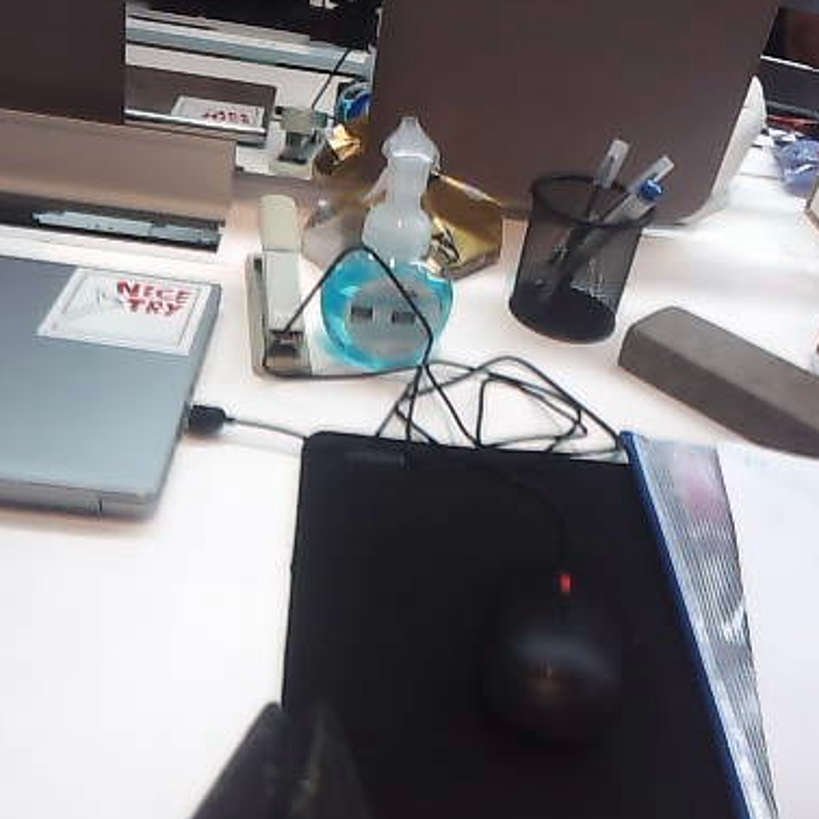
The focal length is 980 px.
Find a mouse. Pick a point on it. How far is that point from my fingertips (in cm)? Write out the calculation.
Where the fingertips would meet: at (299, 746), depth ≈ 9.6 cm
Mouse: at (555, 646), depth ≈ 43.7 cm
Forward = object depth - fingertip depth = 43.7 - 9.6 = 34.1 cm
Right of the fingertips ≈ 8.2 cm
Down from the fingertips ≈ 8.8 cm
Straight-line distance = sqrt(forward^2 + right^2 + down^2) = sqrt(34.1^2 + 8.2^2 + 8.8^2) = 36.2 cm
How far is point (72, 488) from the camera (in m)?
0.49
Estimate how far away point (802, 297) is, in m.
0.85
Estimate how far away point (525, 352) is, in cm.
70.8
